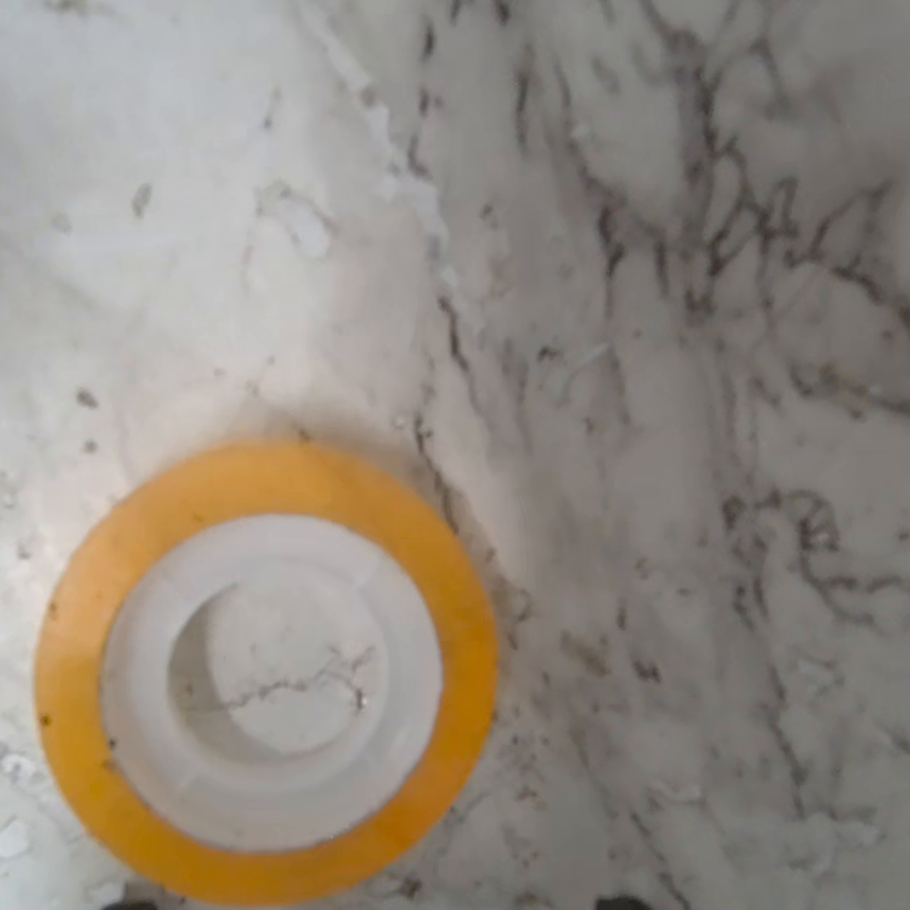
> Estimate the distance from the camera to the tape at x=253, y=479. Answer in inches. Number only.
3.4
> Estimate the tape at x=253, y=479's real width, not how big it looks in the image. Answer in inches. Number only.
2.2
